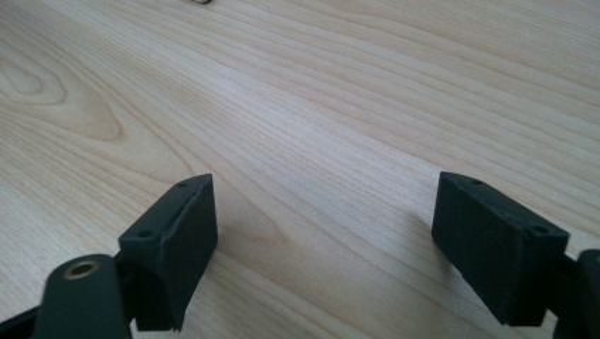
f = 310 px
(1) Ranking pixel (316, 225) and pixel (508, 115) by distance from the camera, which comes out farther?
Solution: Pixel (508, 115).
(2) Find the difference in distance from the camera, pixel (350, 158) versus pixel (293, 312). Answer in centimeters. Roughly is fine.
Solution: 3 cm.
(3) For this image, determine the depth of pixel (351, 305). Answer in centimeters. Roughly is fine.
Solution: 9 cm.
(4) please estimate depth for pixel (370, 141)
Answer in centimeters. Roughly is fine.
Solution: 12 cm.
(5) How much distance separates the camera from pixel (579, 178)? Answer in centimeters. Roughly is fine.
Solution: 12 cm.
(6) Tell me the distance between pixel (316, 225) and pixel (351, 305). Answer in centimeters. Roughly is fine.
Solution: 3 cm.
